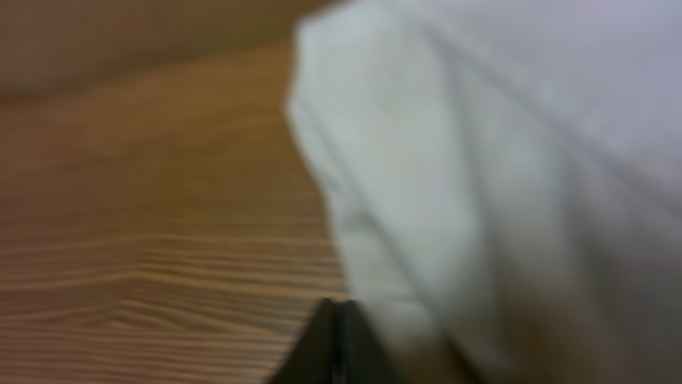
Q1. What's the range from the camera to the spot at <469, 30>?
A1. 0.181 meters

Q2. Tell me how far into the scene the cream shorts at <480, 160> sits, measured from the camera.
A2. 0.150 meters

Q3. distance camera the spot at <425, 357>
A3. 0.123 meters

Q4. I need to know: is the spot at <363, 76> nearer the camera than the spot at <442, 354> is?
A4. Nope

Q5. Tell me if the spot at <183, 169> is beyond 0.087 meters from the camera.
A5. Yep

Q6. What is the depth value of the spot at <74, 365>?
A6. 0.163 meters

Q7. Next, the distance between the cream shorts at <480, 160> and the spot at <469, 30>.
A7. 0.078 meters

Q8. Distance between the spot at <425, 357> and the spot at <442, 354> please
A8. 0.006 meters

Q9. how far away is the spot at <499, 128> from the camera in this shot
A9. 0.154 meters

